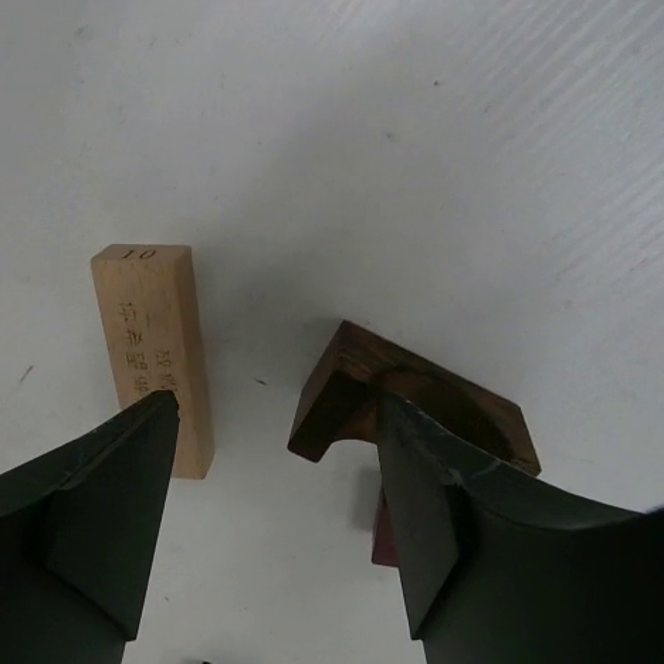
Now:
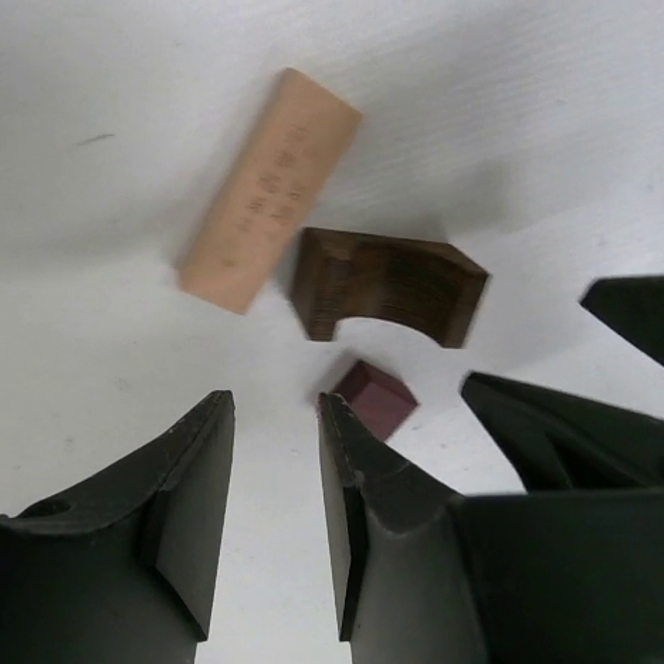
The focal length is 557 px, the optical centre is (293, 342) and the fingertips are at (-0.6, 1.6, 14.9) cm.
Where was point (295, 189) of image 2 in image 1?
[161, 356]
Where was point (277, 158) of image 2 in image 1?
[127, 338]
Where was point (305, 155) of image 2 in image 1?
[149, 324]
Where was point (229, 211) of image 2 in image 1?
[124, 398]
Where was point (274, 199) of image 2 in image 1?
[151, 373]
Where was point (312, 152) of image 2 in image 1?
[152, 318]
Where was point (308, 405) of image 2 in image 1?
[354, 527]
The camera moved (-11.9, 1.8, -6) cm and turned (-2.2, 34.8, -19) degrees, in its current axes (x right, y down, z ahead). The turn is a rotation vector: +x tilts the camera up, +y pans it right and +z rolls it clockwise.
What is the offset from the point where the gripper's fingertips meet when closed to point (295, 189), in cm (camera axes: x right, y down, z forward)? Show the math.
Same point in image 1: (161, 356)
Lens distortion: small
Corrected for the turn = (161, 356) rotated by (2.2, -34.8, 19) degrees = (-311, 197)
Shift in x = -311 − 295 = -606 px
Pixels from centre = -311 − 293 = -604 px
Depth = (focal length × move right − pixels from centre × move ahead) / shift = (557 × (-11.9) − (-604) × (-6)) / (-606) = (-6628.3 − 3624) / (-606) = -10252.3 / (-606) = 16.9 cm
Right of the camera = (x − centre x) × depth / focal length = (295 − 293) × 16.9 / 557 = 0.1 cm
Down from the camera = (y − centre y) × depth / focal length = (189 − 342) × 16.9 / 557 = -4.6 cm
Offset = (right, down, depth) − fingertips = (0.1, -4.6, 16.9) − (-0.6, 1.6, 14.9) = (0.7, -6.2, 2.0) cm
Between the fingers? no
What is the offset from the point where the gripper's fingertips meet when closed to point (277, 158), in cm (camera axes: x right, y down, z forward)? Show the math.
Same point in image 1: (127, 338)
Lens distortion: small
Corrected for the turn = (127, 338) rotated by (2.2, -34.8, 19) degrees = (-372, 149)
Shift in x = -372 − 277 = -649 px
Pixels from centre = -372 − 293 = -665 px
Depth = (focal length × move right − pixels from centre × move ahead) / shift = (557 × (-11.9) − (-665) × (-6)) / (-649) = (-6628.3 − 3990) / (-649) = -10618.3 / (-649) = 16.4 cm
Right of the camera = (x − centre x) × depth / focal length = (277 − 293) × 16.4 / 557 = -0.5 cm
Down from the camera = (y − centre y) × depth / focal length = (158 − 342) × 16.4 / 557 = -5.4 cm
Offset = (right, down, depth) − fingertips = (-0.5, -5.4, 16.4) − (-0.6, 1.6, 14.9) = (0.1, -7.0, 1.5) cm
Between the fingers? no
